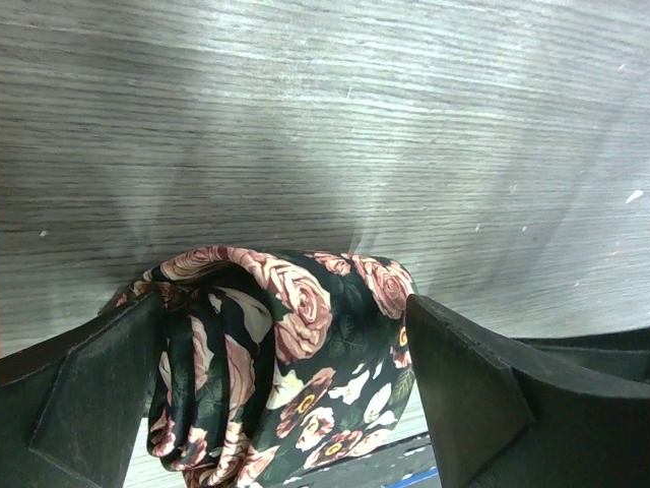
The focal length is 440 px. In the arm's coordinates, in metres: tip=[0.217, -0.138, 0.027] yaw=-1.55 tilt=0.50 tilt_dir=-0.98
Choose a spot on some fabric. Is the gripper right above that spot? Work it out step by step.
Fabric: at (287, 380)
Spot straight below the gripper: (281, 299)
Error right in the picture ≈ -0.013 m
Error up in the picture ≈ 0.002 m
Picture right, in the arm's axes = (cos(yaw), sin(yaw)) = (cos(-1.55), sin(-1.55)) = (0.021, -1.000)
Picture up, in the arm's axes = (-sin(yaw), cos(yaw)) = (1.000, 0.021)
Move = error right · picture right + error up · picture up = -0.013 · (0.021, -1.000) + 0.002 · (1.000, 0.021) = (0.002, 0.013) m
Target = tip + move = (0.217, -0.138) + (0.002, 0.013) = (0.219, -0.125) m
Length of the move = √(0.002² + 0.013²) = 0.013 m
Lined up (within 0.02 m)? 0.013 < 0.02, so yes
